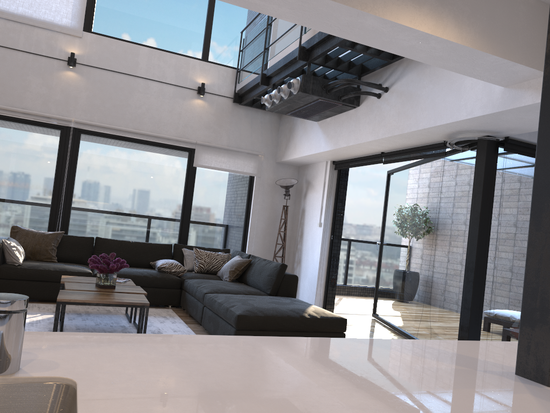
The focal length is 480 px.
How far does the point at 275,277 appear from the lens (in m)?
4.91

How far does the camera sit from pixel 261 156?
7156 millimetres

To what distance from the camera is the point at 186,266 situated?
19.7ft

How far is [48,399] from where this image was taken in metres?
0.84

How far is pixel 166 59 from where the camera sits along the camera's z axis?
6.60 m

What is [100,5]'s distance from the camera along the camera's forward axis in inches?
249

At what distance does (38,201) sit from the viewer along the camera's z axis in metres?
6.07

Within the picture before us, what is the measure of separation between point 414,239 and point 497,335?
5.00ft

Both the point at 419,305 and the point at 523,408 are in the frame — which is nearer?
the point at 523,408

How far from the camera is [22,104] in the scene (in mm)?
5917

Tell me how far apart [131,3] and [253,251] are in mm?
3846

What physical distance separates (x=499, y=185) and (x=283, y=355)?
3719 millimetres

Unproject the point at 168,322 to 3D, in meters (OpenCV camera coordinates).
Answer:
(-1.03, 1.06, 4.64)

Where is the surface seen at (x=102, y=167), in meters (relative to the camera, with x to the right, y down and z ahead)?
(-2.30, -0.62, 6.37)

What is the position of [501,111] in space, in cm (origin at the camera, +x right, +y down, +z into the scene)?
(163, -74, 342)

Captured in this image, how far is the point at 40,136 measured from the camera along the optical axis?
6077 mm

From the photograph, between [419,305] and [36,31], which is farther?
[36,31]

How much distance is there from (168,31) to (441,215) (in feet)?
14.7

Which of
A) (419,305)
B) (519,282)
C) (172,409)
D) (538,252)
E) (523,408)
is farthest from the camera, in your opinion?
(419,305)

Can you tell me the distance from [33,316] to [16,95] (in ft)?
10.0

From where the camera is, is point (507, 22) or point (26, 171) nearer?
point (507, 22)

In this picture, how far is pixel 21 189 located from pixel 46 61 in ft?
5.40

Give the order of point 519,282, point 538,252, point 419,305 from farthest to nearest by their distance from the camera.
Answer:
point 419,305 → point 519,282 → point 538,252
